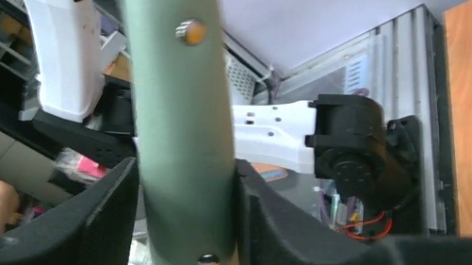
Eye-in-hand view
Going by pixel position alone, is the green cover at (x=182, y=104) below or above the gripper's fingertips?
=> above
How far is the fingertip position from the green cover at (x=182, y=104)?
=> 4.1 centimeters
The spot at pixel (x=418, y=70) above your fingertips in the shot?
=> yes
